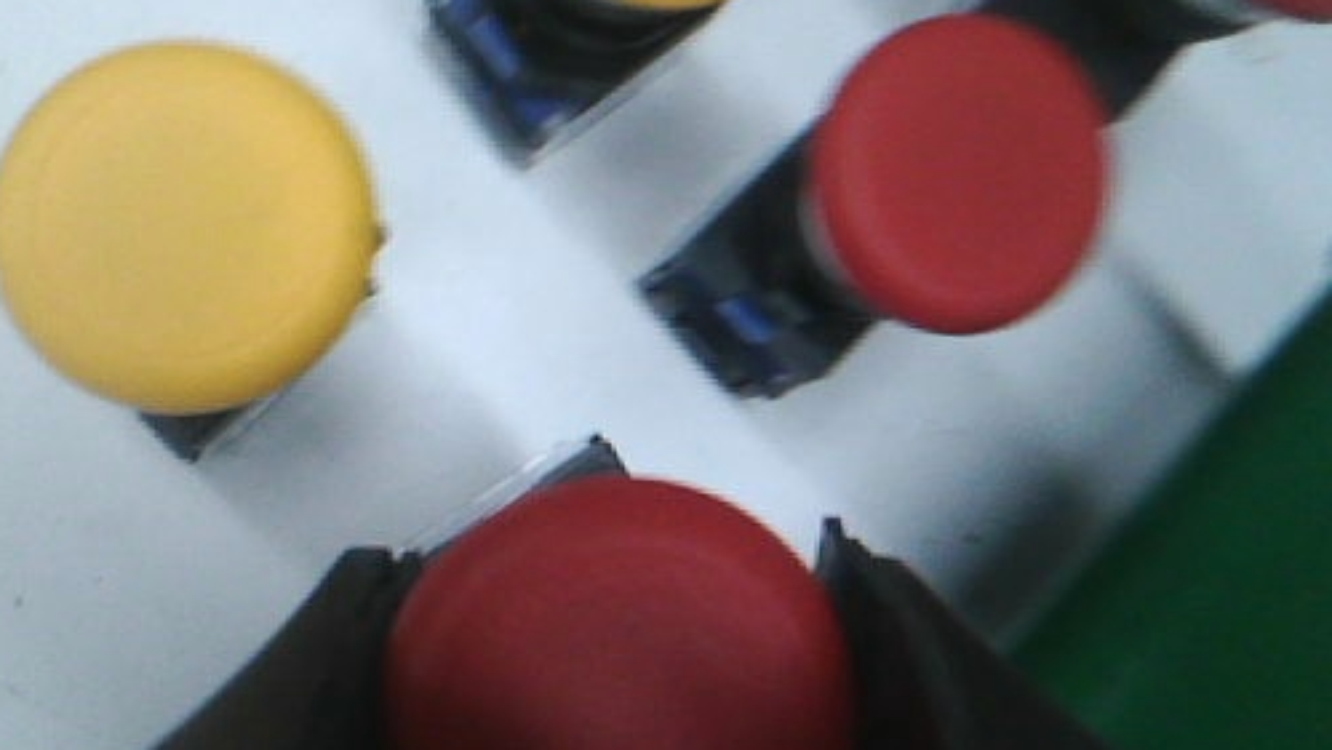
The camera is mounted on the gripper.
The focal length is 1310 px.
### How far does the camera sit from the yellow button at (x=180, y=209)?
14.0 centimeters

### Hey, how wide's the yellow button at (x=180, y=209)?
3.8 centimeters

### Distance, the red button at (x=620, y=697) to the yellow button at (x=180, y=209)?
7.4 centimeters

